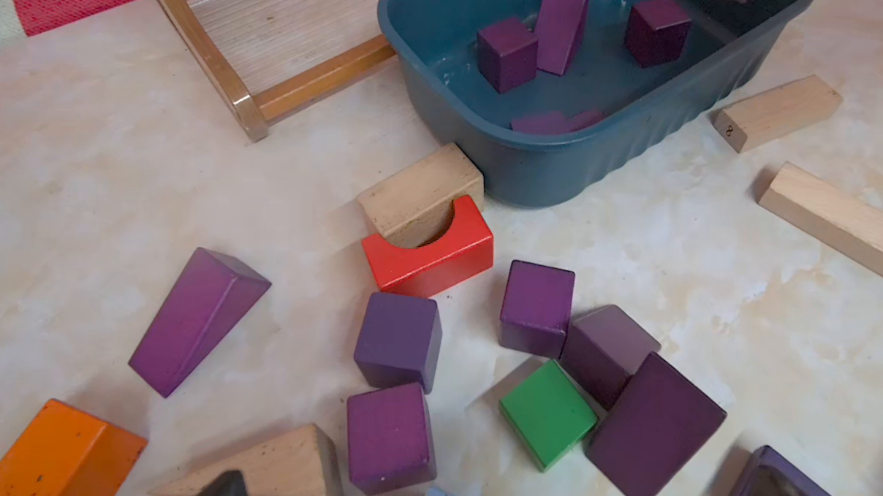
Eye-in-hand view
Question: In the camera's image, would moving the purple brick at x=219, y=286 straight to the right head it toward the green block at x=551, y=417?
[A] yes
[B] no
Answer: A

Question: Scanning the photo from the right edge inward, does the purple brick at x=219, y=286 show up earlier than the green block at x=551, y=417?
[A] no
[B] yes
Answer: A

